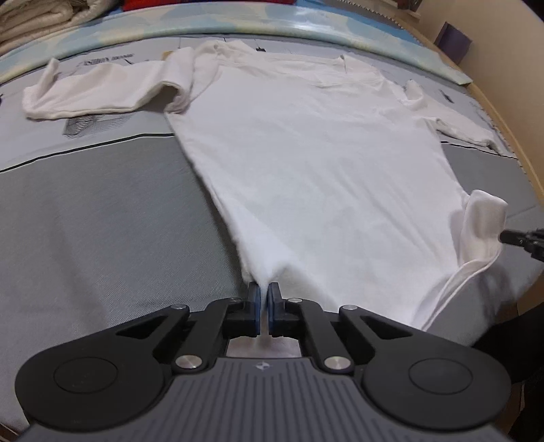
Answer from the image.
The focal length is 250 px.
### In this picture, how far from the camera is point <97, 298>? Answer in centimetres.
17.9 centimetres

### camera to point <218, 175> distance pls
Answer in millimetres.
253 millimetres

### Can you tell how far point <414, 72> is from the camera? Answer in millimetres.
583 millimetres

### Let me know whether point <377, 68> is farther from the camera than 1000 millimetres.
no

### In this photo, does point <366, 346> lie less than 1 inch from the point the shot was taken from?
no

